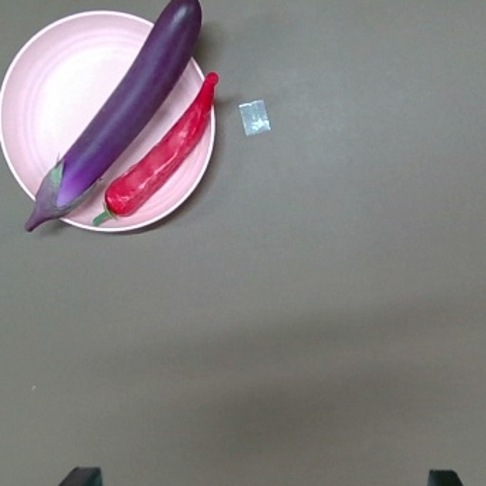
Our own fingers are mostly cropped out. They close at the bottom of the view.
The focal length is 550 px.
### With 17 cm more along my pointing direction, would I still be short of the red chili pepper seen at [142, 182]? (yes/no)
yes

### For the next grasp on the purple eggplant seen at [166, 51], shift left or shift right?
left

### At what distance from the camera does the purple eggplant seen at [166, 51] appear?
approx. 45.9 cm

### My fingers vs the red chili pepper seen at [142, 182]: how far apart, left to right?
13.7 cm to the left

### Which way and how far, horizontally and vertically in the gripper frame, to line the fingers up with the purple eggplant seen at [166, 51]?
10.4 cm to the left / 22.2 cm up

